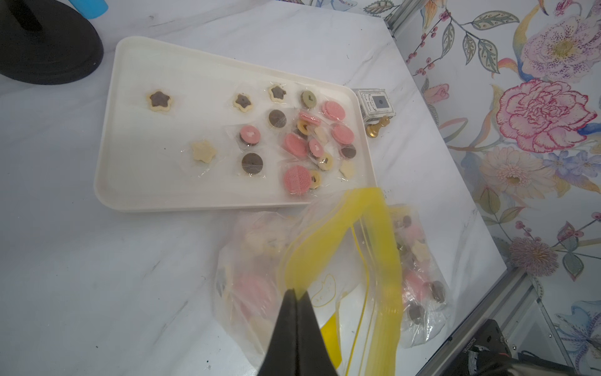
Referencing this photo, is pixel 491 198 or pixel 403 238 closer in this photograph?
pixel 403 238

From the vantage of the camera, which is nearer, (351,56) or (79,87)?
(79,87)

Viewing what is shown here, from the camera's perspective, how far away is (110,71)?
27.7cm

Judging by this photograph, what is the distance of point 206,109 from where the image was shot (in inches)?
12.22

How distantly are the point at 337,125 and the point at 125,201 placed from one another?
1.091 feet

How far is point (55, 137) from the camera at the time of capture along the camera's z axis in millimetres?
235

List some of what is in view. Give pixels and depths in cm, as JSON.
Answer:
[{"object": "white tray", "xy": [195, 206], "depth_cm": 25.9}]

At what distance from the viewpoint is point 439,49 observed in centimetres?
59.0

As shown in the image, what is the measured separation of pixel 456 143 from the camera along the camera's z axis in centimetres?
59.9

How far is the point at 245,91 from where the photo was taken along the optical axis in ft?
1.135

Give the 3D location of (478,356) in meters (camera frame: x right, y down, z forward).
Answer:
(0.307, 0.276, 0.358)

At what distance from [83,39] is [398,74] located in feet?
2.047

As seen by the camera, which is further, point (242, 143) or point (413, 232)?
point (413, 232)

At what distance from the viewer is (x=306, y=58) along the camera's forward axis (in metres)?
0.438

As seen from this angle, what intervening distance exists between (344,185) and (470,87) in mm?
473

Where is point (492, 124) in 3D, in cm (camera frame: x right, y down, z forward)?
(48.7, -13.8, 52.4)

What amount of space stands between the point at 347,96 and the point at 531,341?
24.95 inches

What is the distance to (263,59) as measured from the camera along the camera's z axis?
1.278 ft
